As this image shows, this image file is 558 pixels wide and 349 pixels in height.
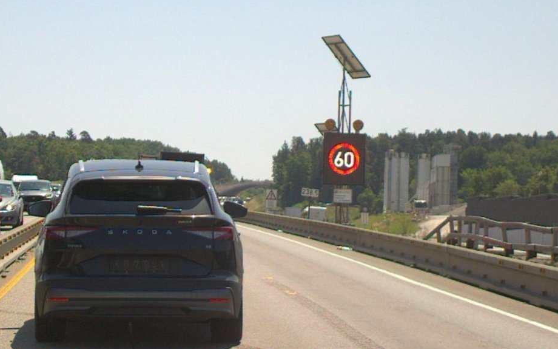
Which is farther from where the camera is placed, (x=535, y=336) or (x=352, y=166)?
(x=352, y=166)

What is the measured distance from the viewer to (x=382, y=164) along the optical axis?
66238 mm

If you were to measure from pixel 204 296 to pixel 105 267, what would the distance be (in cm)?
84

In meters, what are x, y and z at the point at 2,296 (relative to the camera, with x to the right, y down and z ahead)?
(-3.34, 1.46, 25.02)

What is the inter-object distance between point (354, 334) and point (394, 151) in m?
46.7

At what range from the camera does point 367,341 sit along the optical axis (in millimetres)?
19204

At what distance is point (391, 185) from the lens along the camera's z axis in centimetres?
6609

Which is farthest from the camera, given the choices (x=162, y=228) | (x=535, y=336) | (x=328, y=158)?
(x=328, y=158)

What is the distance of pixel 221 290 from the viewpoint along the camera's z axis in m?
16.8

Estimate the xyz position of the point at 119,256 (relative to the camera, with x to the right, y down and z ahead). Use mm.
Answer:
(-1271, 653, 16583)

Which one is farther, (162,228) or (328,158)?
(328,158)

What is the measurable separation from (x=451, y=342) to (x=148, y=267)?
3.52 m

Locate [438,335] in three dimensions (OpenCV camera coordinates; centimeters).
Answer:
(151, 152, 1985)

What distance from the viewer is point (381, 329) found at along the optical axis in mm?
20563

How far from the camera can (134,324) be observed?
16853 millimetres

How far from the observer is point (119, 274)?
1646 cm

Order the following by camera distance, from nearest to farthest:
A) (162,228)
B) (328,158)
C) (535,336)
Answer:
(162,228) → (535,336) → (328,158)

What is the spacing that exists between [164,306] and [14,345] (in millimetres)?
1957

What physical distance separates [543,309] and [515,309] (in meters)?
0.41

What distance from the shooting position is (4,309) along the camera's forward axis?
74.0 feet

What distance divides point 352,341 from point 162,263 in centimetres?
290

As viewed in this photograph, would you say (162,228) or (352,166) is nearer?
(162,228)

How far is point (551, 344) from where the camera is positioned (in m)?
19.5
